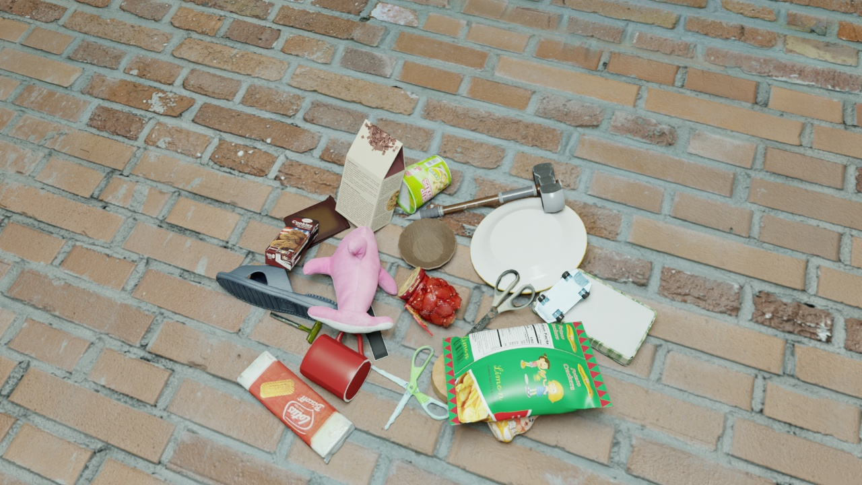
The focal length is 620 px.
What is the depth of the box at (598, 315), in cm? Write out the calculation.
Edges: (542, 292), (639, 347)
Physical size across the view ≈ 20.8 cm
Size in the image = √((639 − 542)² + (347 − 292)²) = 112 px
Depth = focal length × physical size ÷ size in the image = 620 × 20.8 ÷ 112 = 115.1 cm
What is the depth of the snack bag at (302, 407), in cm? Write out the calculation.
Edges: (251, 362), (342, 446)
Physical size across the view ≈ 21.9 cm
Size in the image = √((342 − 251)² + (446 − 362)²) = 124 px
Depth = focal length × physical size ÷ size in the image = 620 × 21.9 ÷ 124 = 109.5 cm
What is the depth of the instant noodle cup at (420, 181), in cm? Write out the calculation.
Edges: (397, 202), (446, 163)
Physical size across the view ≈ 13.1 cm
Size in the image = √((446 − 397)² + (202 − 163)²) = 63 px
Depth = focal length × physical size ÷ size in the image = 620 × 13.1 ÷ 63 = 128.9 cm
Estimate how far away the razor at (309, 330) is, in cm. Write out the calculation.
Edges: (270, 311), (317, 335)
Physical size across the view ≈ 10.0 cm
Size in the image = √((317 − 270)² + (335 − 311)²) = 53 px
Depth = focal length × physical size ÷ size in the image = 620 × 10.0 ÷ 53 = 117.0 cm
